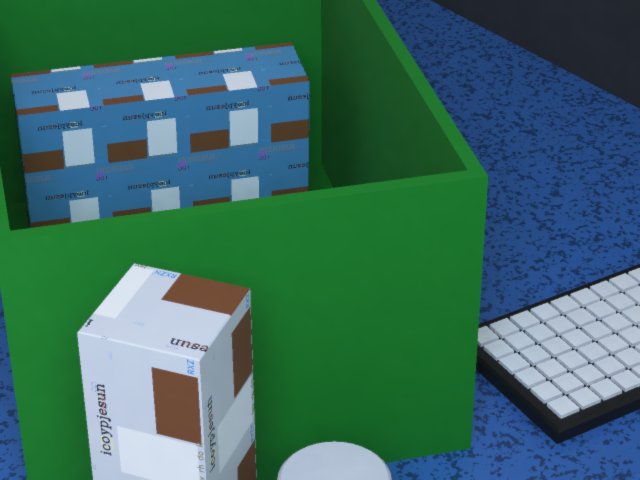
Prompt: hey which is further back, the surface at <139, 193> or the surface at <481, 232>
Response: The surface at <139, 193>

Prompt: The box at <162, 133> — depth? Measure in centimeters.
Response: Approx. 122.3 cm

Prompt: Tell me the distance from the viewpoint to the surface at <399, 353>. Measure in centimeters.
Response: Approx. 104.8 cm

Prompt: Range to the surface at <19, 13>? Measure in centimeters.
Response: Approx. 127.6 cm

